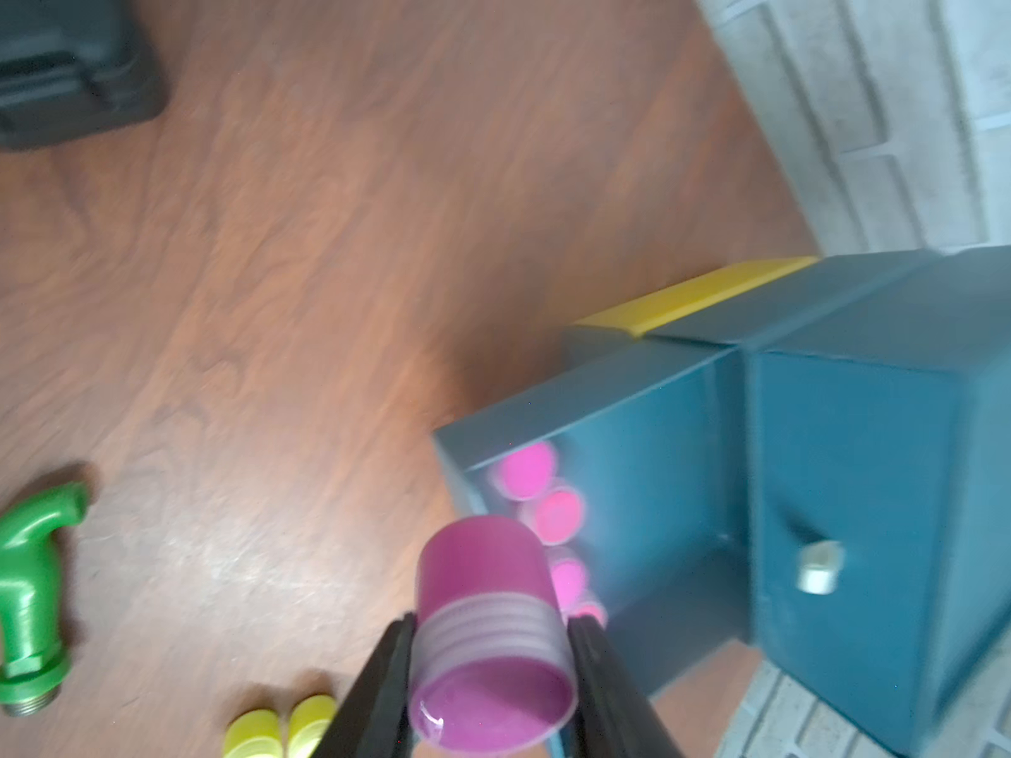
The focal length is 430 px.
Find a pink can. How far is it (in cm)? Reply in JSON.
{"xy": [493, 669], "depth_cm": 7.4}
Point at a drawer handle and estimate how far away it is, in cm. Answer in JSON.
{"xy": [822, 559], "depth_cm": 19.4}
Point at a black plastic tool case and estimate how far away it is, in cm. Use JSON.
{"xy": [18, 74], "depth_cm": 14.7}
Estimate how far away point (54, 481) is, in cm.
21.6
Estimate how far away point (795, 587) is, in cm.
21.7
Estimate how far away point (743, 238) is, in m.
0.416
